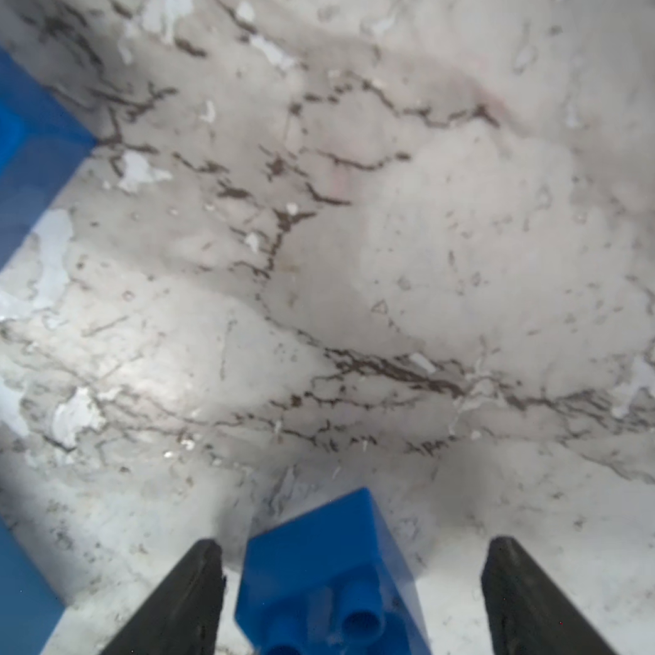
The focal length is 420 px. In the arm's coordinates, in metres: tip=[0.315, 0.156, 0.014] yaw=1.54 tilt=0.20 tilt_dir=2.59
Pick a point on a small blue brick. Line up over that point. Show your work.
Small blue brick: pixel (330, 618)
Going straight down, the gripper lands at: (346, 568)
Gap right in the image ≈ -0.005 m
Gap up in the image ≈ 0.005 m (measured in the arm's xy plane; from this camera angle, the point appears below the landing spot)
Image right, in the arm's axes = (cos(yaw), sin(yaw)) = (cos(1.54), sin(1.54)) = (0.031, 1.000)
Image up, in the arm's axes = (-sin(yaw), cos(yaw)) = (-1.000, 0.031)
Move = gap right * image right + gap up * image up = -0.005 * (0.031, 1.000) + 0.005 * (-1.000, 0.031) = (-0.005, -0.005) m
Goal = tip + move = (0.315, 0.156) + (-0.005, -0.005) = (0.310, 0.151) m
Length of the move = sqrt((-0.005)^2 + (-0.005)^2) = 0.007 m
Lined up before the move (within 0.02 m)? 0.007 < 0.02, so yes
